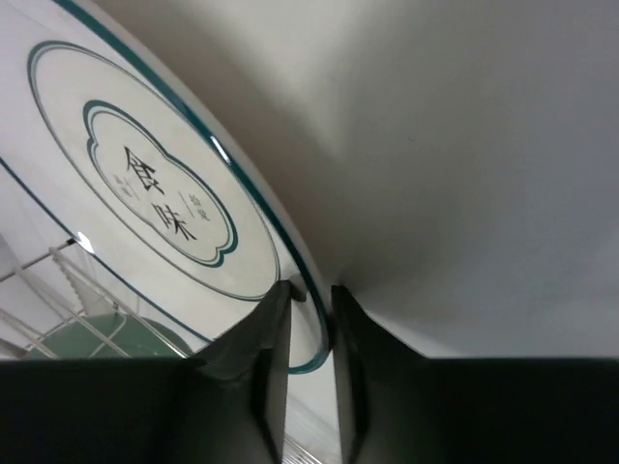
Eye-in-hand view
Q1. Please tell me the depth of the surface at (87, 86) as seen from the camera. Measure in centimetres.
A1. 13.2 centimetres.

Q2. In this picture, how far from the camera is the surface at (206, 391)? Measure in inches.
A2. 1.7 inches.

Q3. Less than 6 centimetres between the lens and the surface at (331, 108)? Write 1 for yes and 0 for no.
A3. 0

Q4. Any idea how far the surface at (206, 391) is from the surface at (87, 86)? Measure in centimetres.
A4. 13.3 centimetres.

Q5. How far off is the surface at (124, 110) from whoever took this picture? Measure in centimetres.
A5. 13.1 centimetres.

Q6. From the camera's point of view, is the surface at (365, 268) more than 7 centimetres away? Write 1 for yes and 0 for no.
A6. 1

